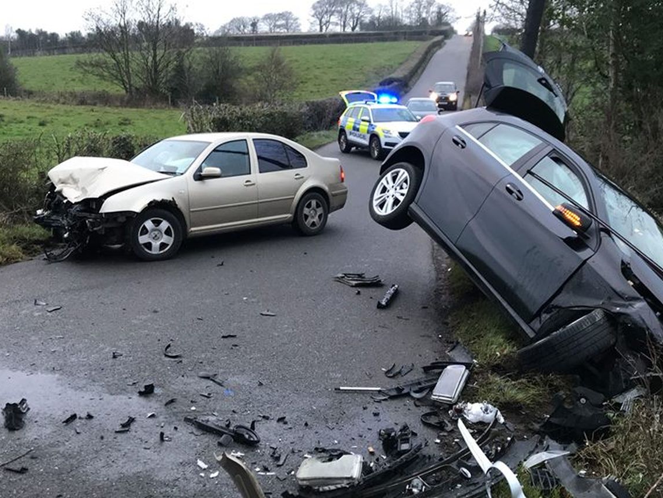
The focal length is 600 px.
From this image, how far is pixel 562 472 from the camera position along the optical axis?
3.30 meters

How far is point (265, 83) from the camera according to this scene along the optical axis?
1313 inches

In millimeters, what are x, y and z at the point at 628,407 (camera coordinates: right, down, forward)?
(1957, 1043, 4008)

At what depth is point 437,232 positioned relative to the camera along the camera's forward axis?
601 cm

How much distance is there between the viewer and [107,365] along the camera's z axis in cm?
480

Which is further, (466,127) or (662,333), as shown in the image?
(466,127)

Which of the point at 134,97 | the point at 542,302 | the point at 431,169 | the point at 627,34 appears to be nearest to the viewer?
the point at 542,302

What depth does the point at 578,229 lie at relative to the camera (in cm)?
479

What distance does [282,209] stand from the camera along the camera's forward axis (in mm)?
9178

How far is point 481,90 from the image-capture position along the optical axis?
6.90m

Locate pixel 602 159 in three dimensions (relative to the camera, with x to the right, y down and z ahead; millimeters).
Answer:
(5326, -1769, 11951)

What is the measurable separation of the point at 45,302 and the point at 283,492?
402 centimetres

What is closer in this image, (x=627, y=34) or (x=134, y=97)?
(x=627, y=34)

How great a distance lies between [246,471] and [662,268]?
3919 millimetres

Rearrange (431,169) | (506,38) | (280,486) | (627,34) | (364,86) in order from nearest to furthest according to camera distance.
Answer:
(280,486) → (431,169) → (627,34) → (506,38) → (364,86)

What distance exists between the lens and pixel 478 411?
13.9 ft

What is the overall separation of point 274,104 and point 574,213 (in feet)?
61.5

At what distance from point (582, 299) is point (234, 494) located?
2987mm

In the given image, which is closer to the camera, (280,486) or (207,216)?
(280,486)

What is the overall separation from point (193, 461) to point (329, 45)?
236 ft

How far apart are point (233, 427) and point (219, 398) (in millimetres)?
460

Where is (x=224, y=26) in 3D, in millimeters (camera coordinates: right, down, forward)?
(-13510, -27947, 74964)

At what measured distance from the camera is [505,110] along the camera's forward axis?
6.90 meters
